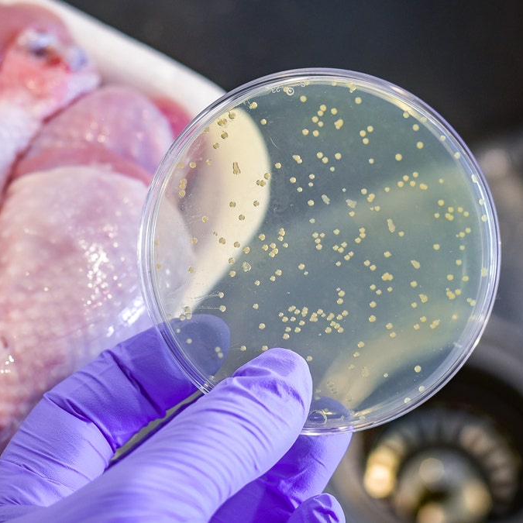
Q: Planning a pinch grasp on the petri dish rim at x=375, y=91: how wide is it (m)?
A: about 0.091 meters
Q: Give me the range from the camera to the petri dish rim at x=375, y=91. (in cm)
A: about 25.1 centimeters
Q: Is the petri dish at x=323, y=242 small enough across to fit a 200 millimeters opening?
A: yes
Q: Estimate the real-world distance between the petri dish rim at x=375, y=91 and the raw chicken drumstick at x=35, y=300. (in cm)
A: about 10.5 centimeters
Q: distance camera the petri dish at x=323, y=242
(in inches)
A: about 9.7 inches
